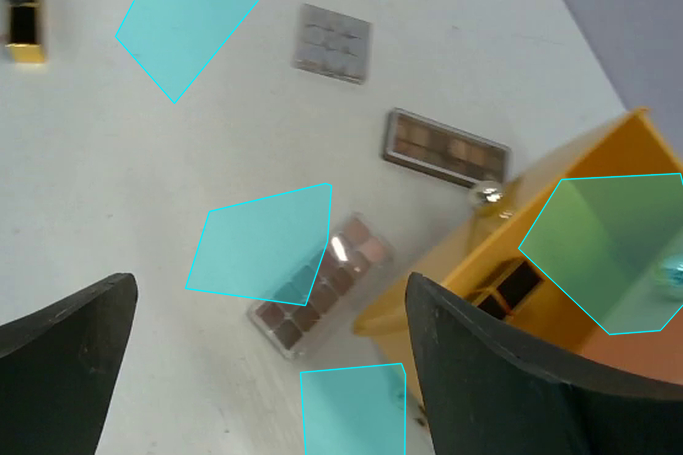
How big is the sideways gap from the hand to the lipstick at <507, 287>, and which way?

Right by 5.6 inches.

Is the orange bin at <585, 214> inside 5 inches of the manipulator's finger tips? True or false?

False.

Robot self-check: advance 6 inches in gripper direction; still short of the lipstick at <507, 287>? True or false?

False.

